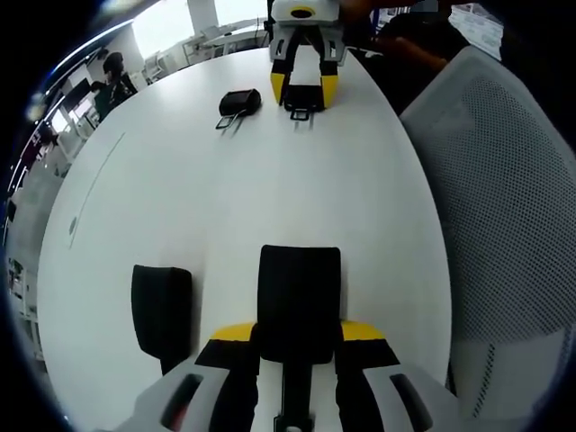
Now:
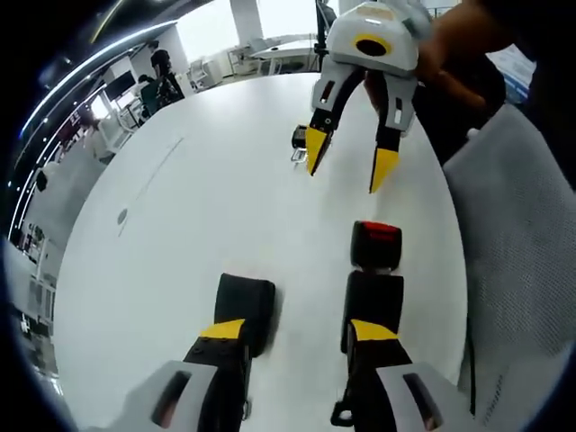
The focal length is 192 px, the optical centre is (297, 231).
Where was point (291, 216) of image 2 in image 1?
[209, 188]
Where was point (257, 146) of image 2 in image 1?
[186, 123]
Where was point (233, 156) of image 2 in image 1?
[162, 138]
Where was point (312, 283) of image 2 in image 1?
[233, 265]
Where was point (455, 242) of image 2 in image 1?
[424, 195]
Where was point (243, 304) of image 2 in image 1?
[153, 298]
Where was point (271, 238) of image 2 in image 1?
[188, 217]
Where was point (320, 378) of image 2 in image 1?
[261, 384]
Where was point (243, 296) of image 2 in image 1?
[152, 288]
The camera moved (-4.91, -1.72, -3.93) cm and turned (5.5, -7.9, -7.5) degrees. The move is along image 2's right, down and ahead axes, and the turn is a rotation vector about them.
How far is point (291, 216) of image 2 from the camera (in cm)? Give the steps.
In image 1: (209, 188)
Lens distortion: too large to triangulate
Depth by eye ≈ 22.4 cm
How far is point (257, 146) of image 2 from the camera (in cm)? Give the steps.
In image 1: (186, 123)
Lens distortion: too large to triangulate
Depth by eye ≈ 30.2 cm
